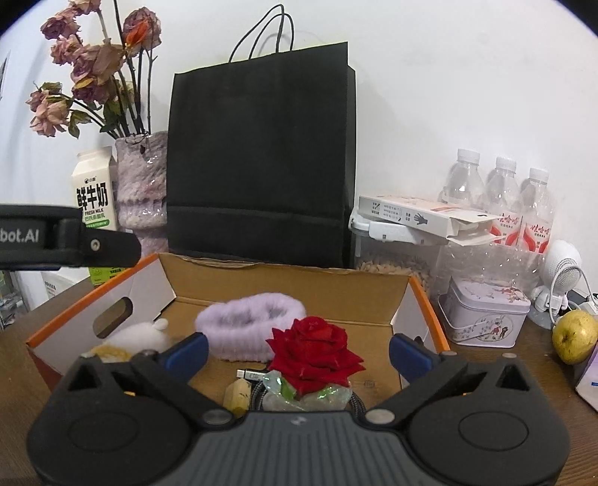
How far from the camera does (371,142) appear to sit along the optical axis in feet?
1.164

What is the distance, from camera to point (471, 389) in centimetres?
7.4

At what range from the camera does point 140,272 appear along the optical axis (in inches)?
11.80

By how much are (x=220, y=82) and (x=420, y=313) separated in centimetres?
34.7

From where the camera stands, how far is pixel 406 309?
0.279 metres

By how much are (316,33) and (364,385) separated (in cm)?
46.9

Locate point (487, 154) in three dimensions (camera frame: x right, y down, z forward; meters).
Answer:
(0.269, -0.165, 0.306)

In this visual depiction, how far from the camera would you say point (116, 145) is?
32.3 centimetres

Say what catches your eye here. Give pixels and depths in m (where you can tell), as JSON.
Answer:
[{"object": "tin", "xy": [486, 313], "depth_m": 0.259}, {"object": "pear", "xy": [573, 336]}, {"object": "black paper bag", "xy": [261, 156], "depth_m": 0.296}, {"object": "open cardboard box", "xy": [284, 279], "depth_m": 0.316}, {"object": "food container", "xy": [395, 258], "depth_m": 0.309}, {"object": "white plush toy", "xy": [138, 334], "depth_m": 0.212}]

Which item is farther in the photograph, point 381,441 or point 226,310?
point 226,310

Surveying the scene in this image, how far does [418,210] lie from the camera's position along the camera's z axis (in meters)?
0.254

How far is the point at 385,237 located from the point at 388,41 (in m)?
0.298

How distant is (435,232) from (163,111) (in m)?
0.499

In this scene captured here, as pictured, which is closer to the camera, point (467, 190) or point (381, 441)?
point (381, 441)

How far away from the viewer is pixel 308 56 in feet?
0.764

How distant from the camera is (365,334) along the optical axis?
1.000 feet

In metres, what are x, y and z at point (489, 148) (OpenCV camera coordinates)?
(0.272, -0.174, 0.303)

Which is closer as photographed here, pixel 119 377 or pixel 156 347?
pixel 119 377
